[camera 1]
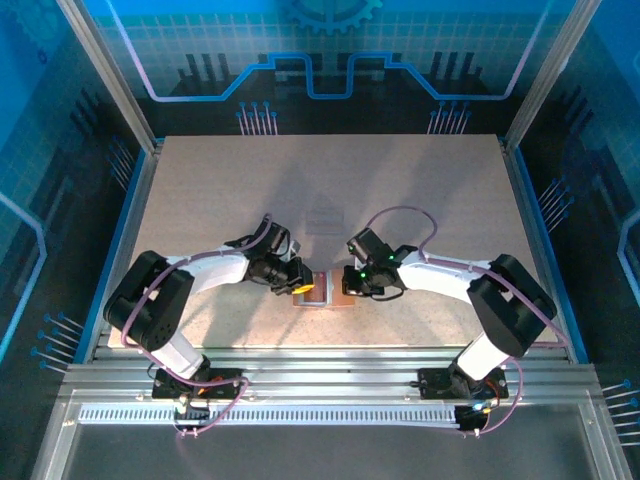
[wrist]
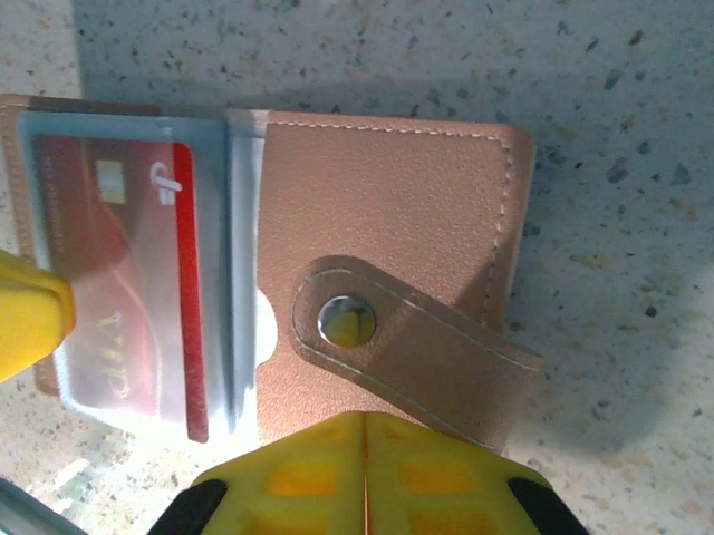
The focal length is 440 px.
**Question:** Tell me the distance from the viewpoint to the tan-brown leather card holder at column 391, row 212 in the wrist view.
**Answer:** 8.4 centimeters

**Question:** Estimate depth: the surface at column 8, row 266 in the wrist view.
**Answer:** 11.7 centimeters

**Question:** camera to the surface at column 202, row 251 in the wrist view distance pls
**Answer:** 10.9 centimeters

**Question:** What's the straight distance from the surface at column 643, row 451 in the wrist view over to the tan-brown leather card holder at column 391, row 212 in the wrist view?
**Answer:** 7.3 centimeters

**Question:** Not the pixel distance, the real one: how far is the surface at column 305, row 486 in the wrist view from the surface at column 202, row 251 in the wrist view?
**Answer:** 6.4 centimeters

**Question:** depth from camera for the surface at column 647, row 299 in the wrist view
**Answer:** 8.3 centimeters

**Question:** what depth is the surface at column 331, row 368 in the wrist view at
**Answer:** 9.6 centimeters

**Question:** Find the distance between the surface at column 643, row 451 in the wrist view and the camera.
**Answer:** 9.0 centimeters

